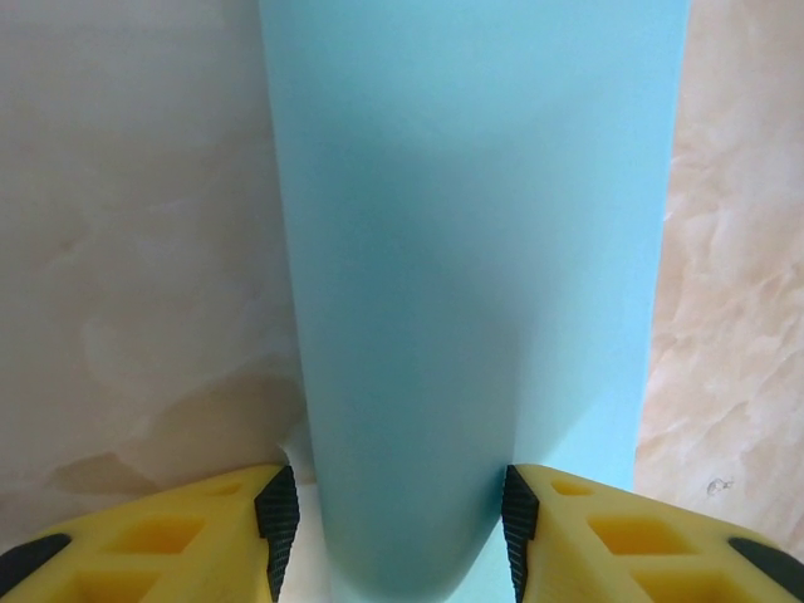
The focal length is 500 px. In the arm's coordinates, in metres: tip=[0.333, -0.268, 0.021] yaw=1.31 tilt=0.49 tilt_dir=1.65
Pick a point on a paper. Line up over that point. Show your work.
Paper: at (478, 251)
Going straight down, the gripper lands at: (397, 486)
Offset right in the image ≈ 0.015 m
Offset up in the image ≈ 0.043 m
Image right, in the arm's axes = (cos(yaw), sin(yaw)) = (cos(1.31), sin(1.31)) = (0.258, 0.966)
Image up, in the arm's axes = (-sin(yaw), cos(yaw)) = (-0.966, 0.258)
Move = offset right × image right + offset up × image up = 0.015 × (0.258, 0.966) + 0.043 × (-0.966, 0.258) = (-0.038, 0.026) m
Goal = tip + move = (0.333, -0.268) + (-0.038, 0.026) = (0.295, -0.242) m
Distance to move = √((-0.038)² + 0.026²) = 0.046 m
Lined up before the move (within 0.02 m)? 0.046 ≥ 0.02, so no
